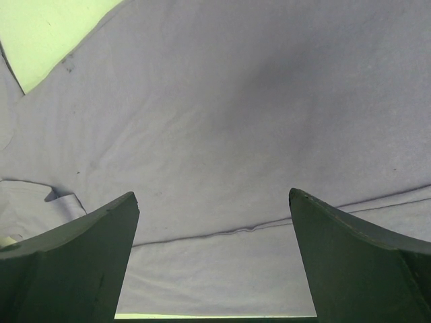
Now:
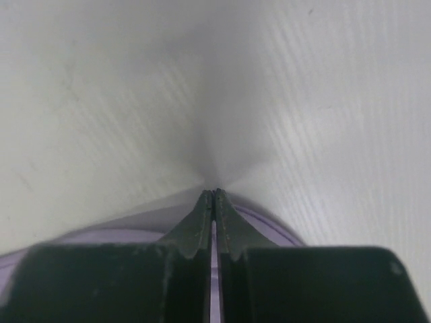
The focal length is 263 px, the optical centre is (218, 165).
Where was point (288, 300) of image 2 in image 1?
on the gripper
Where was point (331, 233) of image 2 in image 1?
out of view
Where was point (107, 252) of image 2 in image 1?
on the gripper
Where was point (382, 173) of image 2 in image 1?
out of view
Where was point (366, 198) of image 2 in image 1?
out of view
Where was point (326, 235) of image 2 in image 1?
out of view
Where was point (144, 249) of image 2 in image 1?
on the gripper
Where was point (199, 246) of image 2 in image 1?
on the gripper
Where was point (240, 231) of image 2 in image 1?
on the gripper
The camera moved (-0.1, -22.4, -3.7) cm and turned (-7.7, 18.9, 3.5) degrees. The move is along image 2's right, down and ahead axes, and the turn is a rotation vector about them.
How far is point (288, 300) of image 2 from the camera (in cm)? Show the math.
In image 1: it moves with the camera, so can't triangulate
Depth ~ 2.9 cm
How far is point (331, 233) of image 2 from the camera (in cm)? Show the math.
In image 1: out of view, so can't triangulate
Depth ~ 17.6 cm
